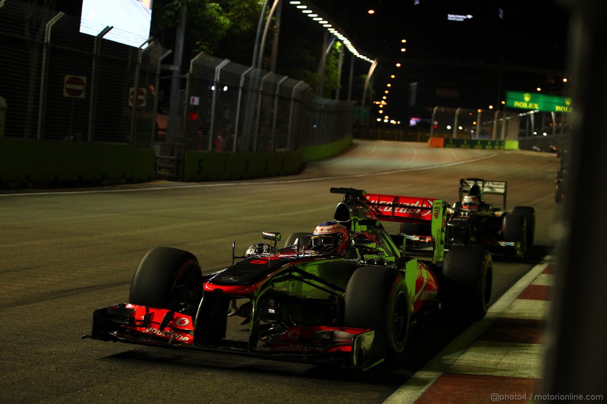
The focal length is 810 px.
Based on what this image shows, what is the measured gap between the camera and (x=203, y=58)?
25.3m

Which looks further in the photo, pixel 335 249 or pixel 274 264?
pixel 335 249

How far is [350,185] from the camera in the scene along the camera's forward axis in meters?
28.0

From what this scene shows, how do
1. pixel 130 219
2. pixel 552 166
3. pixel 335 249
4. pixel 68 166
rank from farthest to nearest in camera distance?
pixel 552 166, pixel 68 166, pixel 130 219, pixel 335 249

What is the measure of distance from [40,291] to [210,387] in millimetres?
3173

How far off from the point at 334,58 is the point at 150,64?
4197 cm

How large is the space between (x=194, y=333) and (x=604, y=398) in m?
3.75

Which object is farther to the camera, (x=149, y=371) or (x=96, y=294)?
(x=96, y=294)

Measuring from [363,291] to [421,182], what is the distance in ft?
86.0

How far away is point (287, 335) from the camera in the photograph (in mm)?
5168

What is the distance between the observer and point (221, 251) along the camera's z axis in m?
10.8

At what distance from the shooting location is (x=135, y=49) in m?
22.6

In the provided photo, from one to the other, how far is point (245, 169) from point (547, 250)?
15388 mm

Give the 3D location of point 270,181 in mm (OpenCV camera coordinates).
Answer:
(-1128, -688, 27266)

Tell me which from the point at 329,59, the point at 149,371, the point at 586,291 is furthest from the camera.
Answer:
the point at 329,59

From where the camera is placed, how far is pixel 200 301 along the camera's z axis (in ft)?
17.1

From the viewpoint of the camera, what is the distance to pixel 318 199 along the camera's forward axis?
21.2 metres

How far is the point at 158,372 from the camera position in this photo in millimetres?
5086

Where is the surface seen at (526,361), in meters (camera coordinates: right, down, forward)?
(1.65, 1.18, 5.99)

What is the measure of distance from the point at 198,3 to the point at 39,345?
30087 millimetres

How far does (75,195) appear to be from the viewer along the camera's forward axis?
17516 millimetres

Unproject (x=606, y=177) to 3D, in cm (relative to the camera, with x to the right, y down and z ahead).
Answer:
(60, -5, 159)

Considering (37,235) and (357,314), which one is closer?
(357,314)
